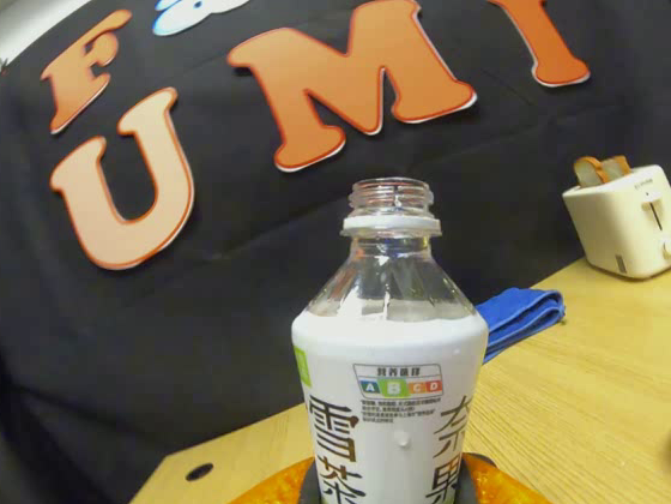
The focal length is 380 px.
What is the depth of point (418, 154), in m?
0.605
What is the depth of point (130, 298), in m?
0.561
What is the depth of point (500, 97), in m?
0.574
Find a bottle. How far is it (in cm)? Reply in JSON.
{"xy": [387, 328], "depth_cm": 9.4}
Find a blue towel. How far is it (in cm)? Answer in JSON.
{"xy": [520, 310], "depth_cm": 52.6}
